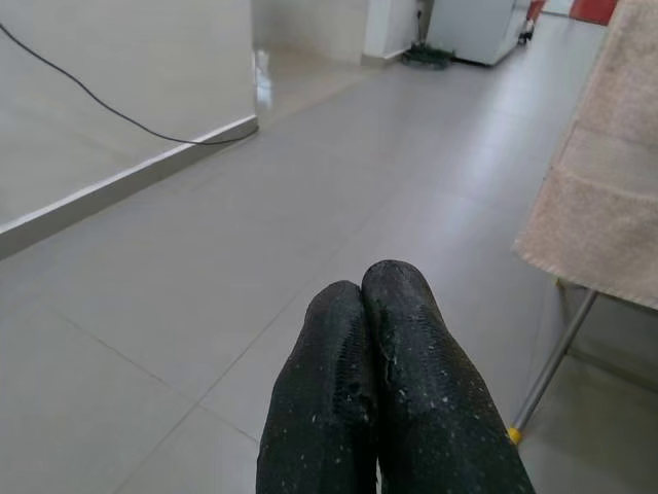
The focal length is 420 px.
### How far off is point <615, 233> from whoever took this picture?
A) 361 mm
B) 226 mm
A

### Depth to point <203, 366>, please.
A) 892 mm
B) 189 mm
C) 411 mm
D) 87 mm
A

### Depth of point <527, 344> from the viewer?
A) 2072 mm
B) 986 mm
B

### How far does the camera sit from point <81, 350>?
A) 545 mm
B) 1502 mm
C) 905 mm
D) 329 mm
C

### Which sits in front relative to the camera, point <77, 317> or point <634, 427>?
A) point <634, 427>
B) point <77, 317>
A

